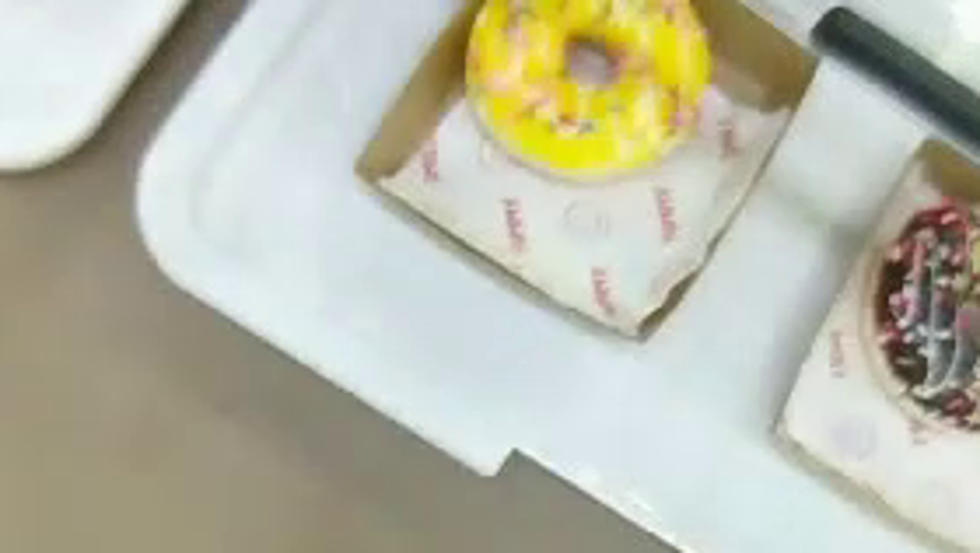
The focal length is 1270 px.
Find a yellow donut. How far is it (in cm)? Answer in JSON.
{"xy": [575, 1], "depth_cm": 46.7}
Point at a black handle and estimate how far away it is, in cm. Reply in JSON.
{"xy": [848, 36], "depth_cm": 30.8}
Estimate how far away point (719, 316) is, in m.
0.498
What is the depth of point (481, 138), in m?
0.492
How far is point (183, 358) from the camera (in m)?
0.483
